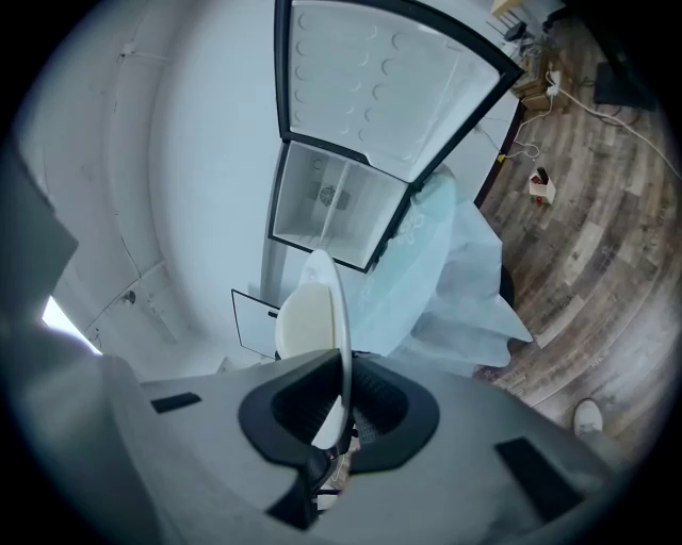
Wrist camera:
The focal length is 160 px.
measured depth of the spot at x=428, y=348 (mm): 330
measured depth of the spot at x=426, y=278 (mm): 317
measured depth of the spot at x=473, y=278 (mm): 286
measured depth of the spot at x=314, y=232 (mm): 746
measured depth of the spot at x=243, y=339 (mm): 1854
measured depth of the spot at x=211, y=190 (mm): 977
